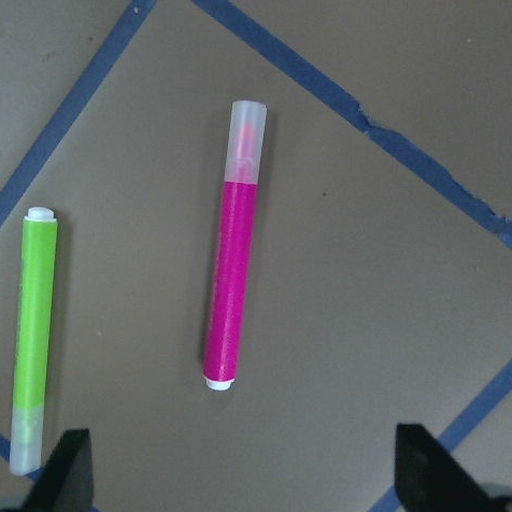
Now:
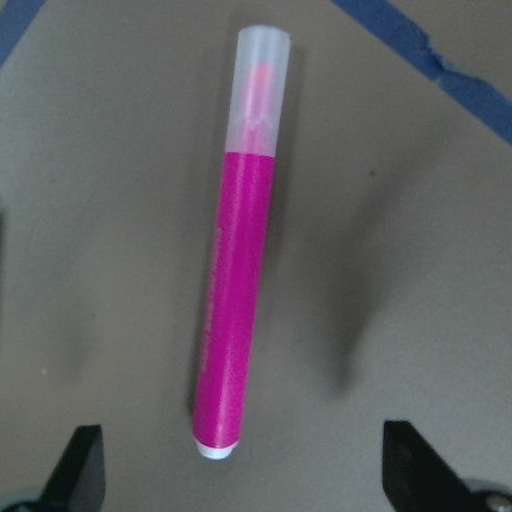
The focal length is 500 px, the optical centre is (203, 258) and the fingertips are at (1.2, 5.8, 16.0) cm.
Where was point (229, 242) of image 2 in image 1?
[227, 242]
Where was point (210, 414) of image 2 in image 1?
[215, 358]
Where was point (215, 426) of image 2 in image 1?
[218, 366]
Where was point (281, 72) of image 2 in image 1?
[260, 129]
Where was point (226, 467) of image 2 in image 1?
[226, 397]
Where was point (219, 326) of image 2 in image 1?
[221, 300]
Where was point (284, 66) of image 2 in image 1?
[263, 125]
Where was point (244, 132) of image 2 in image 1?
[236, 169]
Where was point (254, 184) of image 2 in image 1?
[243, 203]
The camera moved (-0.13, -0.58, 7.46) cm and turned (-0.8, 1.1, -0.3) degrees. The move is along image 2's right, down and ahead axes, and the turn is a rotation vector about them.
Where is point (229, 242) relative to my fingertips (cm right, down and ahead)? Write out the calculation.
Match in image 1: (227, 242)
Lens distortion: small, but there's too little parallax to triangulate reliably
Depth ~ 14.7 cm
Right of the camera = (x - centre x) * depth / focal length = (229 - 203) * 14.7 / 500 = 0.8 cm
Down from the camera = (y - centre y) * depth / focal length = (242 - 258) * 14.7 / 500 = -0.5 cm
From the fingertips = (right, down, depth) - fingertips = (0.8, -0.5, 14.7) - (1.2, 5.8, 16.0) = (-0.4, -6.3, -1.3) cm
Is that point where the fingertips would close? no
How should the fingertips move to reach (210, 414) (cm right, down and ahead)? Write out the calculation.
Match in image 1: (215, 358)
Lens distortion: small
Without the rotation = (215, 358) rotated by (0.8, -1.1, 0.3) degrees = (205, 351)
Disparity in y = 351 - 414 = -63 px
Pixels from centre = 351 - 258 = 93 px
Depth = (focal length * move down - pixels from centre * move ahead) / disparity = (500 * (-0.58) - 93 * 7.46) / (-63) = (-290 - 693.78) / (-63) = -983.78 / (-63) = 15.6 cm
Right of the camera = (x - centre x) * depth / focal length = (210 - 203) * 15.6 / 500 = 0.2 cm
Down from the camera = (y - centre y) * depth / focal length = (414 - 258) * 15.6 / 500 = 4.9 cm
From the fingertips = (right, down, depth) - fingertips = (0.2, 4.9, 15.6) - (1.2, 5.8, 16.0) = (-1.0, -0.9, -0.4) cm
Is that point where the fingertips would close? yes
